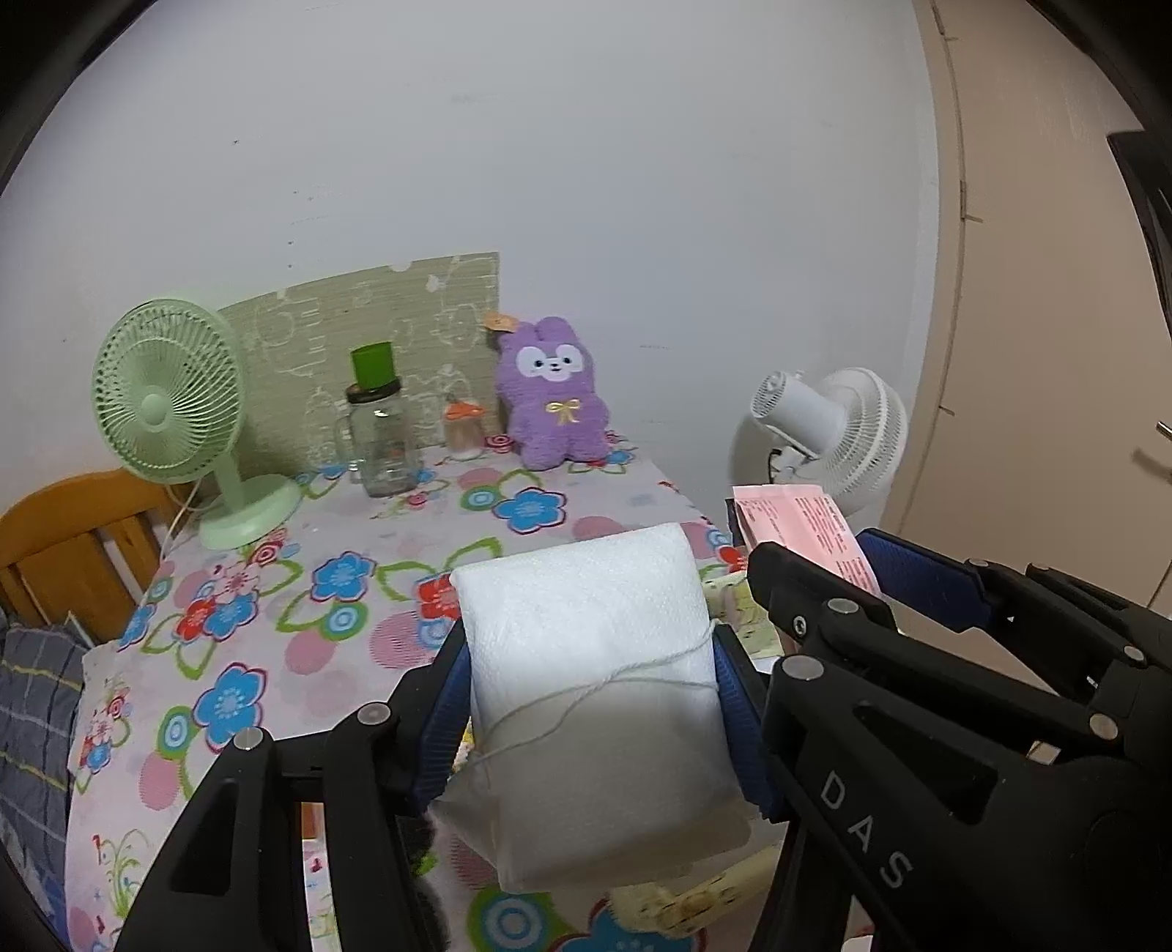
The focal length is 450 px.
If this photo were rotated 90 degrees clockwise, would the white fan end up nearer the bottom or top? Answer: Bottom.
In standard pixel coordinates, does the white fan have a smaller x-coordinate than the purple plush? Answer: No.
